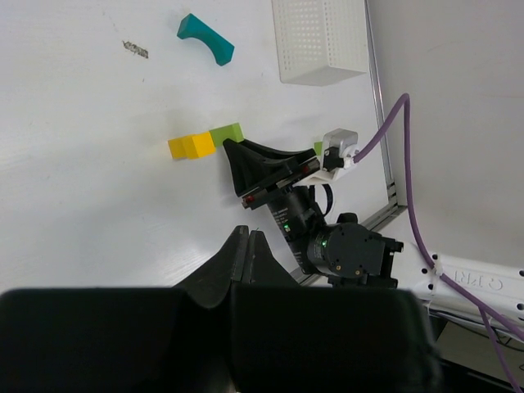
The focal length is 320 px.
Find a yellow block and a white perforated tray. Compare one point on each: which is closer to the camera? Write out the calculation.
Yellow block: pixel (199, 145), depth ~ 36.3 cm
White perforated tray: pixel (321, 34), depth ~ 47.4 cm
Depths: 36.3 < 47.4
Closer to the camera: yellow block
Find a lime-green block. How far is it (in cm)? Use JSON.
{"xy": [232, 131], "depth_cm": 41.1}
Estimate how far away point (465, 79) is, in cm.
69.4
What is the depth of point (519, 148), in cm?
66.6
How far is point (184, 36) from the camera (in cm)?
42.1
